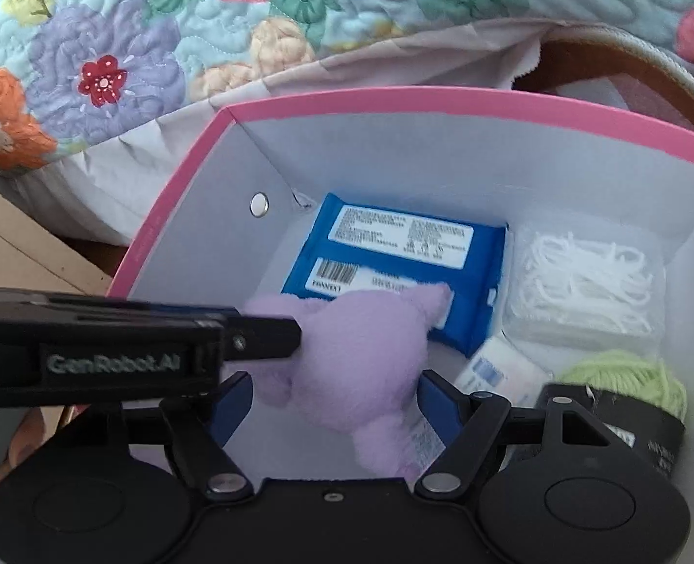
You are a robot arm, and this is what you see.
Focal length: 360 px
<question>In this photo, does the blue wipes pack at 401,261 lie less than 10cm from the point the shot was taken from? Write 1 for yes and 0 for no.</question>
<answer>0</answer>
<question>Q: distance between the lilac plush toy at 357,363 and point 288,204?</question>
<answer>My estimate is 182mm.</answer>
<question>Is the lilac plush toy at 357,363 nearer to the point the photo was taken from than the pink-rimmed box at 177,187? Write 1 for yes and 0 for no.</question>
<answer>1</answer>
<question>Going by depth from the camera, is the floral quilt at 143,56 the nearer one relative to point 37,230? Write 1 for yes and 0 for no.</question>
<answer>1</answer>
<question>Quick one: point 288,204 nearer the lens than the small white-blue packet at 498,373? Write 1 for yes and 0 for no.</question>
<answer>0</answer>
